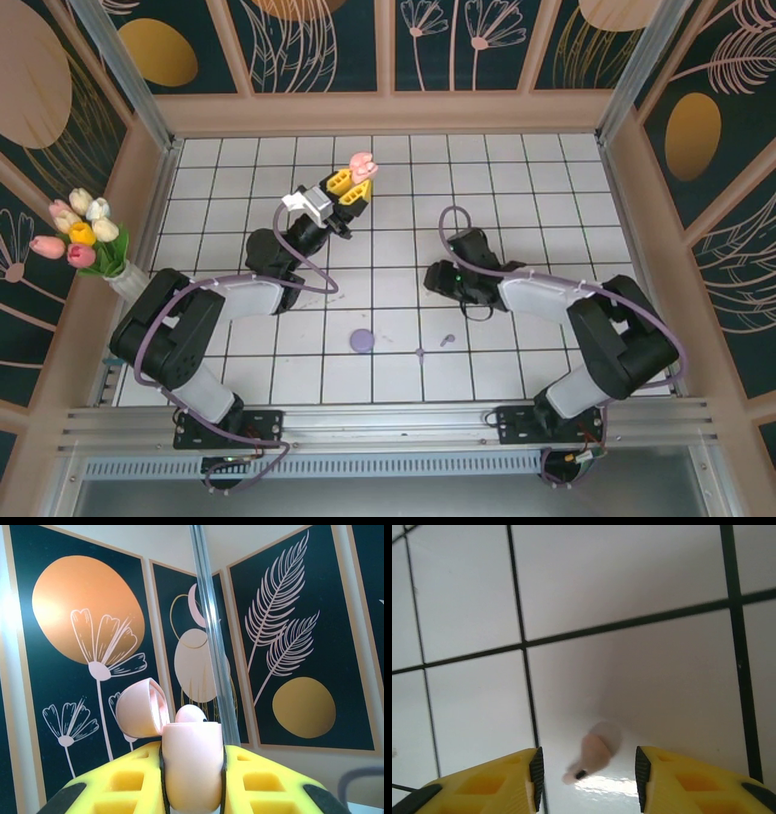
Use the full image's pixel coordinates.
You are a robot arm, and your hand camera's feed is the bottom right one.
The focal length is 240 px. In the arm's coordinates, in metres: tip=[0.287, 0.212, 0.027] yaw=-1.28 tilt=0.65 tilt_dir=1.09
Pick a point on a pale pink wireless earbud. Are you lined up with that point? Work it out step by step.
Pale pink wireless earbud: at (592, 757)
Where the gripper would land if lowered straight down: (609, 744)
Offset right in the image ≈ -0.009 m
Offset up in the image ≈ -0.008 m
Image right, in the arm's axes = (cos(yaw), sin(yaw)) = (cos(-1.28), sin(-1.28)) = (0.287, -0.958)
Image up, in the arm's axes = (-sin(yaw), cos(yaw)) = (0.958, 0.287)
Move = offset right × image right + offset up × image up = -0.009 × (0.287, -0.958) + (-0.008) × (0.958, 0.287) = (-0.010, 0.006) m
New position = tip + move = (0.287, 0.212) + (-0.010, 0.006) = (0.277, 0.218) m
Length of the move = √((-0.010)² + 0.006²) = 0.012 m
Lined up (within 0.02 m)? 0.012 < 0.02, so yes
